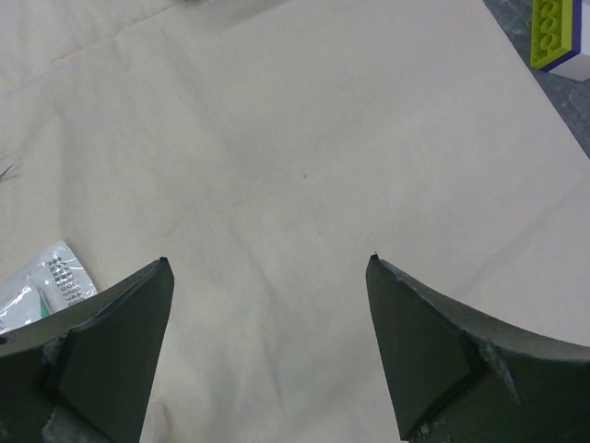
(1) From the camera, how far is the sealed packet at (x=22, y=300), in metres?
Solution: 0.230 meters.
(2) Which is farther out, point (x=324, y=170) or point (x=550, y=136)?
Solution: Point (x=550, y=136).
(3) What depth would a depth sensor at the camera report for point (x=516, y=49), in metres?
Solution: 0.368 meters.
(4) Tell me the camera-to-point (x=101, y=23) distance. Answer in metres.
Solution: 0.271 meters.
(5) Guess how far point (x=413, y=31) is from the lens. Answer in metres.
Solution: 0.340 meters.
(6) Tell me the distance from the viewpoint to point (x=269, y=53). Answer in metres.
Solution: 0.302 meters.
